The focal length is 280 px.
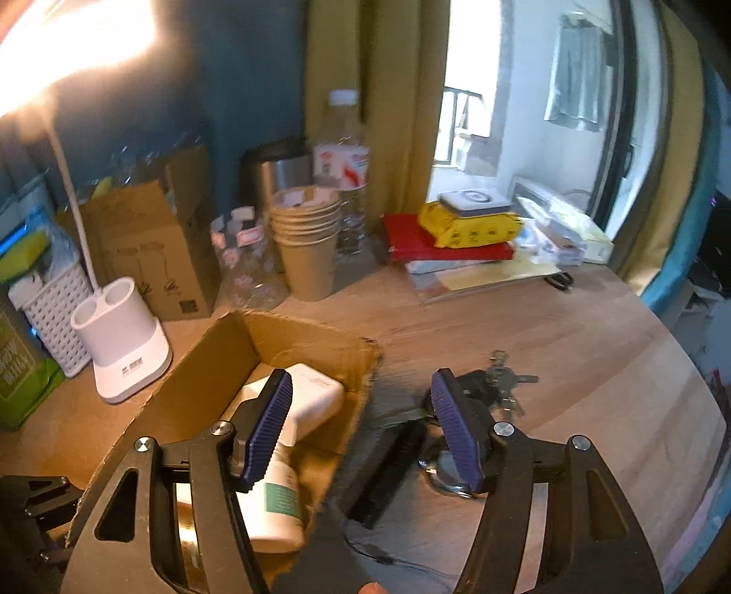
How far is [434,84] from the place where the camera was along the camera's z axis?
0.276 meters

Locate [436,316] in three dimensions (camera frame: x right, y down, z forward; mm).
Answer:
(83, 19, 304)

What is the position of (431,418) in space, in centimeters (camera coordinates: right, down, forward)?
(5.6, 9.5, 20.7)

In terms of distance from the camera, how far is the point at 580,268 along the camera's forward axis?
38.3 centimetres

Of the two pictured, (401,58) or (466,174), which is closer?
(401,58)

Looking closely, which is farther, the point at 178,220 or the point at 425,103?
the point at 425,103

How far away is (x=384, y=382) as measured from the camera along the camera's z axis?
24.0 centimetres

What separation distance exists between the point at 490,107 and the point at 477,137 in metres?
0.289

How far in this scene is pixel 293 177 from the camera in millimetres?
293

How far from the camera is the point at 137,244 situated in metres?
0.217

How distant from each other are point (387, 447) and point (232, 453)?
151 millimetres

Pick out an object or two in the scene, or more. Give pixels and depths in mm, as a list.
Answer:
- watch (450,480): 162 mm
- black flashlight-like bar (388,475): 164 mm
- yellow pack (470,229): 329 mm
- box (320,334): 199 mm

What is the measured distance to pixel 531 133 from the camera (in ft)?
5.528

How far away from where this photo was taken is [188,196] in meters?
0.234

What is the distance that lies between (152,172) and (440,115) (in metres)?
0.368

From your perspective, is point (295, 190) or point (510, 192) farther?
point (510, 192)

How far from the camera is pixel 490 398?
207 mm

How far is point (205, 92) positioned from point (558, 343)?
1.629 feet
